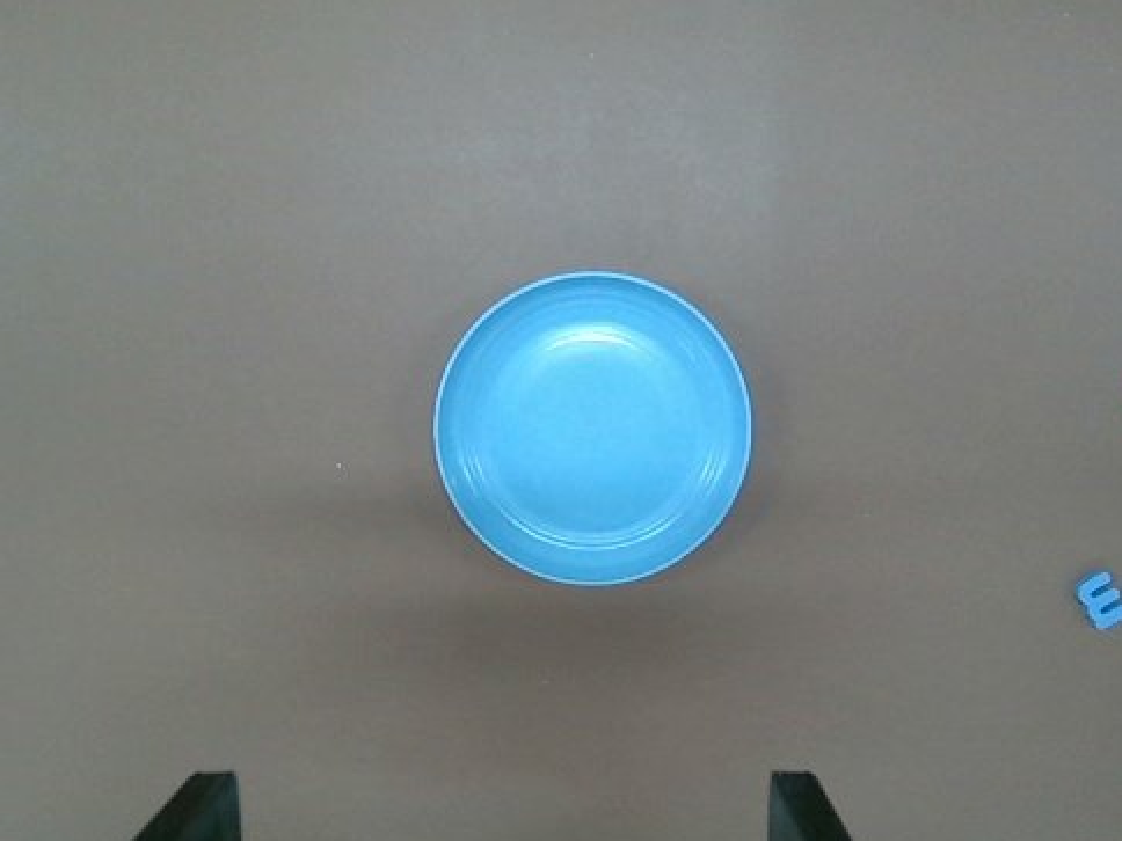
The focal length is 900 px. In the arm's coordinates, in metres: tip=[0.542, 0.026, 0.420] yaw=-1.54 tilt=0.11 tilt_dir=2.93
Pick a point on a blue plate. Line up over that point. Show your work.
Blue plate: pixel (594, 413)
Where the gripper would land: (564, 422)
Error right in the image ≈ 0.019 m
Error up in the image ≈ 0.005 m
Image right, in the arm's axes = (cos(yaw), sin(yaw)) = (cos(-1.54), sin(-1.54)) = (0.031, -1.000)
Image up, in the arm's axes = (-sin(yaw), cos(yaw)) = (1.000, 0.031)
Move = error right · image right + error up · image up = 0.019 · (0.031, -1.000) + 0.005 · (1.000, 0.031) = (0.006, -0.019) m
Goal = tip + move = (0.542, 0.026) + (0.006, -0.019) = (0.548, 0.007) m
Length of the move = √(0.006² + (-0.019)²) = 0.01992 m
Already lined up (within 0.02 m)? 0.01992 < 0.02, so yes
